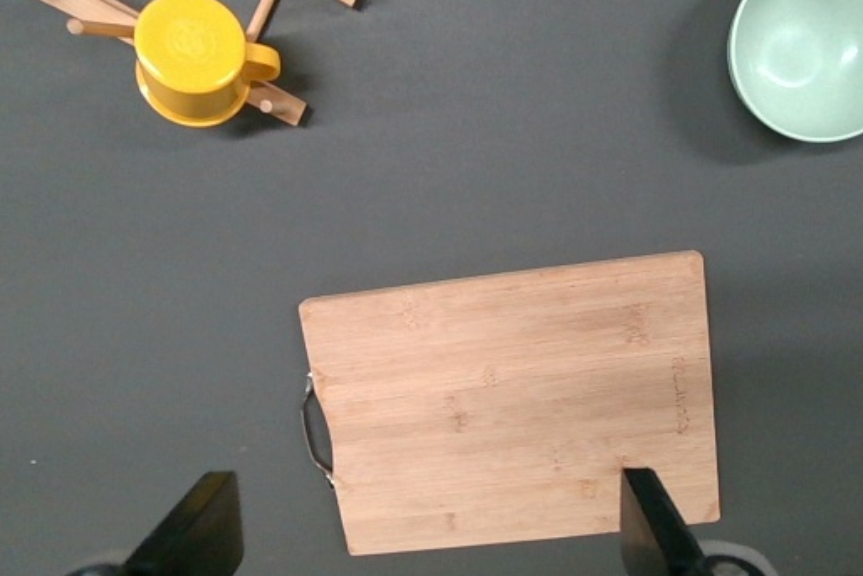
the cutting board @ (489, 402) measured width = 32.3 cm.
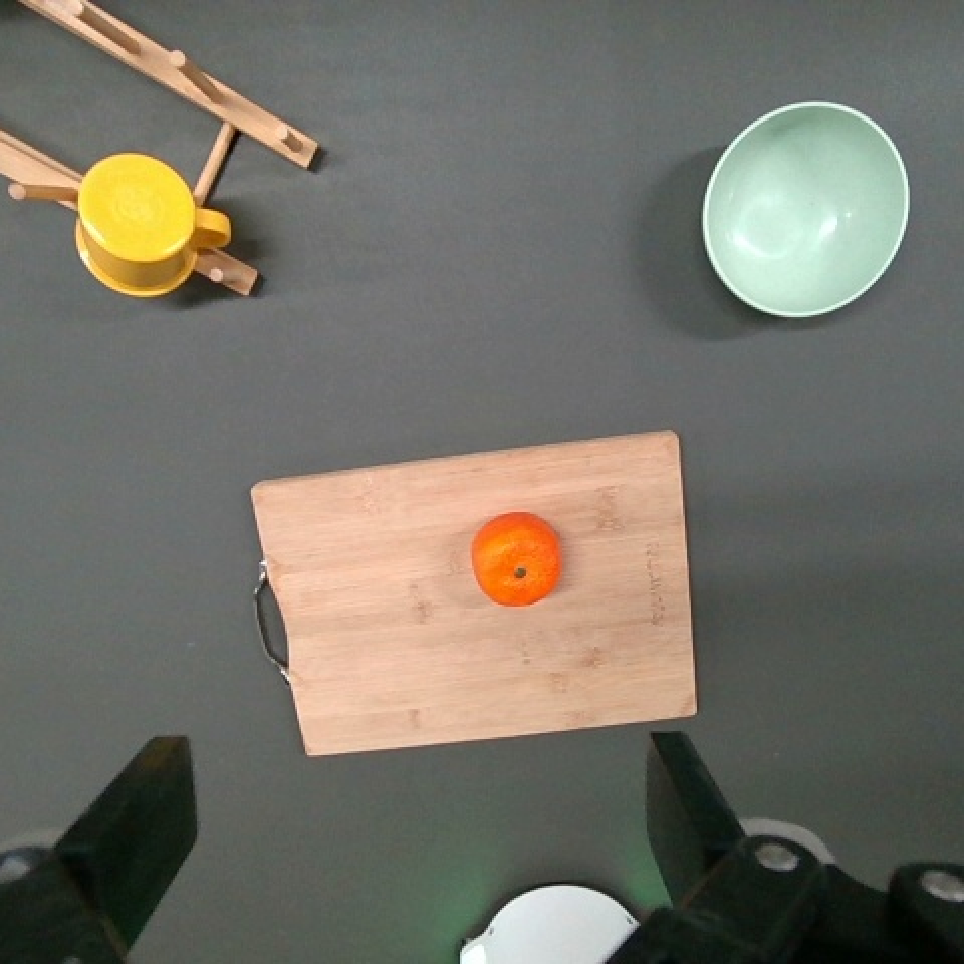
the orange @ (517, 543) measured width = 6.4 cm.
